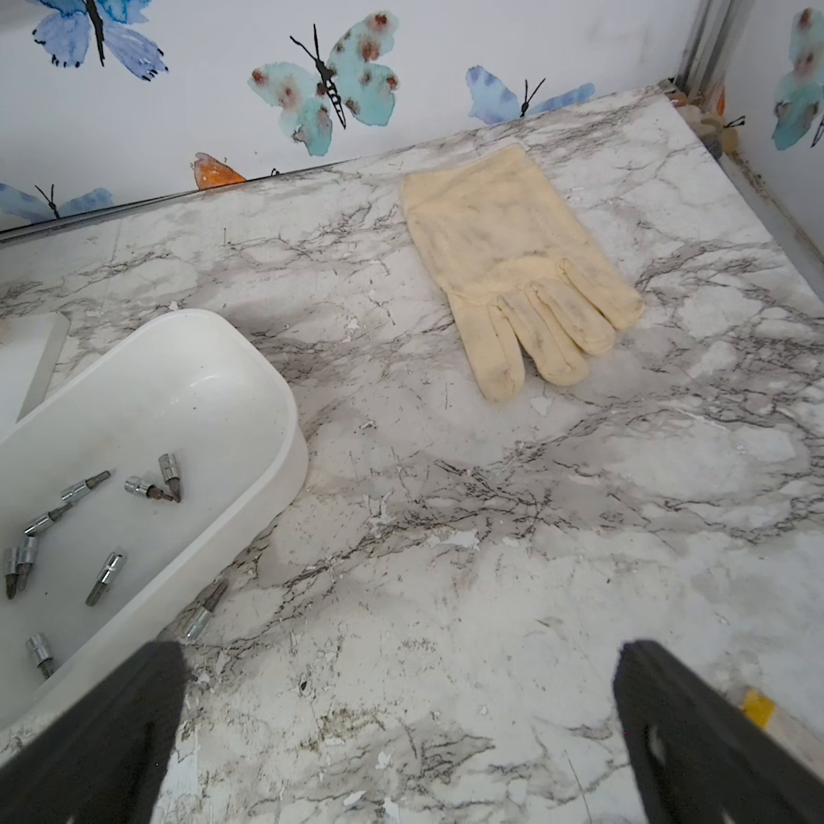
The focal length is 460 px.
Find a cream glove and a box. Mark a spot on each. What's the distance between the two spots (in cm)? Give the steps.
Cream glove: at (517, 270), depth ≈ 37.3 cm
Box: at (182, 384), depth ≈ 37.8 cm
Difference in the image plane ≈ 28.6 cm
Depth difference = 37.8 - 37.3 = 0.5 cm
Total distance = √(difference in the image plane² + depth difference²) = √(28.6² + 0.5²) = 28.6 cm
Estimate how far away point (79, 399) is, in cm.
32.8
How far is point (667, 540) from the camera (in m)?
0.28
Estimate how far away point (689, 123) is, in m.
0.45
